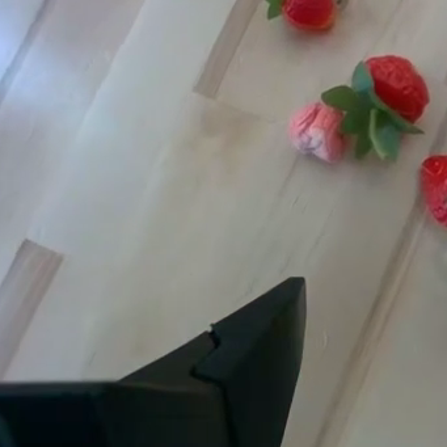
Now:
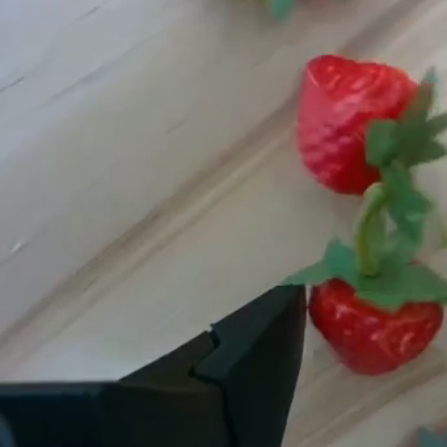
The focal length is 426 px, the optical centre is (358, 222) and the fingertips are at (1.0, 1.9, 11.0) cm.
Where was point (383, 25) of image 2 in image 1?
[444, 130]
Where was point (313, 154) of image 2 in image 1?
[440, 211]
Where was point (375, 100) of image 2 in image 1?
out of view
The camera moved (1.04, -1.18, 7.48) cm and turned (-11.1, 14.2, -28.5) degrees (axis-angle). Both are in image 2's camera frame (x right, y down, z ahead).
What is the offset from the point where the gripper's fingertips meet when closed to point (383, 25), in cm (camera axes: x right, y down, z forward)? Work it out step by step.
In image 1: (444, 130)
Lens distortion: small
Corrected for the turn = (444, 130) rotated by (11.1, -14.2, 28.5) degrees = (397, 75)
Disparity in y = 75 − 25 = 50 px
Pixels from centre = 75 − 222 = -147 px
Depth = (focal length × move down − pixels from centre × move ahead) ÷ disparity = (426 × (-1.18) − (-147) × 7.48) ÷ 50 = (-502.68 − (-1099.56)) ÷ 50 = 596.88 ÷ 50 = 11.9 cm
Right of the camera = (x − centre x) × depth ÷ focal length = (383 − 358) × 11.9 ÷ 426 = 0.7 cm
Down from the camera = (y − centre y) × depth ÷ focal length = (25 − 222) × 11.9 ÷ 426 = -5.5 cm
From the fingertips = (right, down, depth) − fingertips = (0.7, -5.5, 11.9) − (1.0, 1.9, 11.0) = (-0.3, -7.4, 0.9) cm
If I closed now, would that point be between the fingertips? no
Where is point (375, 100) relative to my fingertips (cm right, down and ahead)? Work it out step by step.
In image 1: out of view, so can't triangulate
Depth by eye ≈ 9.0 cm
Right of the camera = (x − centre x) × depth ÷ focal length = (375 − 358) × 9.0 ÷ 426 = 0.4 cm
Down from the camera = (y − centre y) × depth ÷ focal length = (100 − 222) × 9.0 ÷ 426 = -2.6 cm
From the fingertips = (right, down, depth) − fingertips = (0.4, -2.6, 9.0) − (1.0, 1.9, 11.0) = (-0.6, -4.5, -2.0) cm
If I closed now, would that point be between the fingertips? no
